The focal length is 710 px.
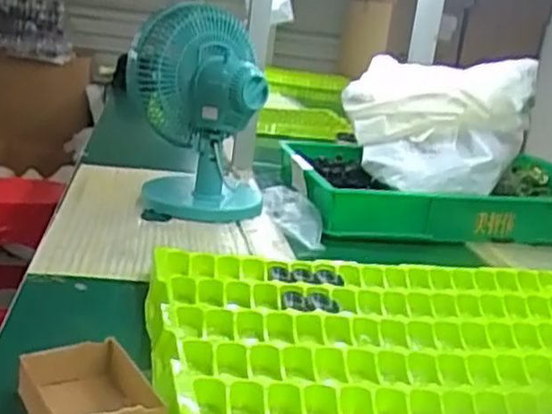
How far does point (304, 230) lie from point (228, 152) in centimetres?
54.2

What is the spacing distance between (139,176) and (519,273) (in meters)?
0.709

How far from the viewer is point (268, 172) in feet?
4.938

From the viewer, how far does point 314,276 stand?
86.9 centimetres

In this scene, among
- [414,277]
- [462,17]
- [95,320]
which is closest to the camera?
[95,320]

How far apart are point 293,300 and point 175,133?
18.91 inches

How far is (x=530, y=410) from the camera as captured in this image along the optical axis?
2.124ft

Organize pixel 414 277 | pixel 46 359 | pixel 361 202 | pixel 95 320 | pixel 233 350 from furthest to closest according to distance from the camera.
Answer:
pixel 361 202 > pixel 414 277 > pixel 95 320 > pixel 233 350 > pixel 46 359

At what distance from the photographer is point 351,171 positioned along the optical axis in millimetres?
1228

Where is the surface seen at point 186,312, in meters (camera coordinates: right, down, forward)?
(-0.091, 0.108, 0.725)

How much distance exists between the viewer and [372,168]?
3.873 ft

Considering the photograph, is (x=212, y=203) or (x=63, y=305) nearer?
(x=63, y=305)

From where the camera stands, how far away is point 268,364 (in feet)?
2.187

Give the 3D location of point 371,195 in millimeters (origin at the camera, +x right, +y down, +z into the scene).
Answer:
(143, -17, 1078)

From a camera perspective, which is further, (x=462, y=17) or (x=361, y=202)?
(x=462, y=17)

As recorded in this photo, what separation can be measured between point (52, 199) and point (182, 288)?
1182mm

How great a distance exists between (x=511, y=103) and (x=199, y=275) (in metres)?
0.569

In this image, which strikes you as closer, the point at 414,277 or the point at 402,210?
the point at 414,277

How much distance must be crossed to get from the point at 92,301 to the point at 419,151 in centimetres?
57.5

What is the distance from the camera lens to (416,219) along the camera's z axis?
110.4 centimetres

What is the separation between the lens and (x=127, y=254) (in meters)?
0.945

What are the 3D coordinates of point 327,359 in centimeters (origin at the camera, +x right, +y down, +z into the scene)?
(4.9, 14.5, 67.9)

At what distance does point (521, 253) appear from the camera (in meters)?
1.124
